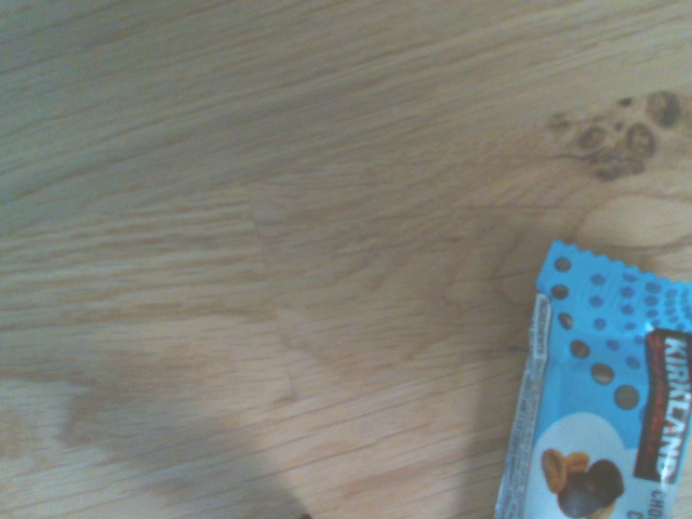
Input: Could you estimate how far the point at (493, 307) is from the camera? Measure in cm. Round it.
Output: I'd estimate 15 cm.
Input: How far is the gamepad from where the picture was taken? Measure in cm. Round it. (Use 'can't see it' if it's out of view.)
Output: can't see it
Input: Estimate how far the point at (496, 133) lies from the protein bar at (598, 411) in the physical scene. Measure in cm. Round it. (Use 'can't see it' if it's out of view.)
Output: My estimate is 6 cm.
